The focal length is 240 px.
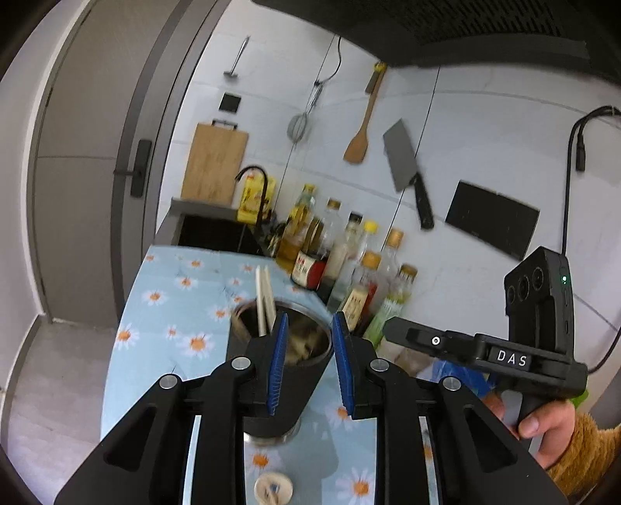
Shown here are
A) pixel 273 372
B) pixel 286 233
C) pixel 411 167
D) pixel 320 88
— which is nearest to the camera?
pixel 273 372

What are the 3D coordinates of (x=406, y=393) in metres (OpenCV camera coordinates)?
(0.029, 0.041, 0.062)

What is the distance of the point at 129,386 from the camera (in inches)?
8.80

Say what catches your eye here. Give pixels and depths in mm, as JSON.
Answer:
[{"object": "chopstick holder", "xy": [300, 387], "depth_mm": 202}]

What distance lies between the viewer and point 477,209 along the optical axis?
1.124ft

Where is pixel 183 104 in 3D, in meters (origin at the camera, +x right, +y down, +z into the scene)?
(-0.591, -0.711, 0.811)

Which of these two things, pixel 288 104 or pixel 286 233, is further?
pixel 288 104

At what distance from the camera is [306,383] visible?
8.04 inches

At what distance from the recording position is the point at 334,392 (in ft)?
1.171

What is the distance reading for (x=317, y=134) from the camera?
2.962 feet

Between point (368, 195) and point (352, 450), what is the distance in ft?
1.885

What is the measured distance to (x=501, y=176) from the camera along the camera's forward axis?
0.300m

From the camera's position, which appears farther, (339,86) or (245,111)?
(245,111)

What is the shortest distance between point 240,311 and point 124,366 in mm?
230

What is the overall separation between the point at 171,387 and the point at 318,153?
0.945m

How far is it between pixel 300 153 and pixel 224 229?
50.2cm

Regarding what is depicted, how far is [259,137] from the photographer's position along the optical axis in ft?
3.397

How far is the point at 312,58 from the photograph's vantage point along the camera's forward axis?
917 millimetres
